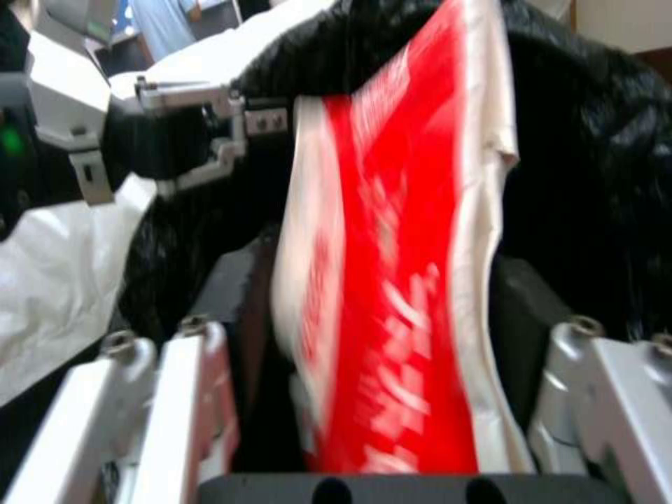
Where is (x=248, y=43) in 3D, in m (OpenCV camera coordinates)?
(-0.149, -0.262, 0.563)

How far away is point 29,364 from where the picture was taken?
480mm

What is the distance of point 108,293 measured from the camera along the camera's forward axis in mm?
498

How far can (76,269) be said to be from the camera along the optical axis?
0.475m

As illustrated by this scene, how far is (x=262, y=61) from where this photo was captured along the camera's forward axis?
235 mm

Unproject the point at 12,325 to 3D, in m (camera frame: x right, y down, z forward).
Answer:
(-0.443, 0.074, 0.457)

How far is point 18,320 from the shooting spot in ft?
1.507

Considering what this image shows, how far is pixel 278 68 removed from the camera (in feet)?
0.761

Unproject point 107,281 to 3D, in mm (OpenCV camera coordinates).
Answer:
(-338, 31, 493)

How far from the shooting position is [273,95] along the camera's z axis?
239mm

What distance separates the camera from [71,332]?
495 mm

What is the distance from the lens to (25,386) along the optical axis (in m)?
0.486

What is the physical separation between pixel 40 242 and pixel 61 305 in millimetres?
72

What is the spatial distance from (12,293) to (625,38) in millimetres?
1142
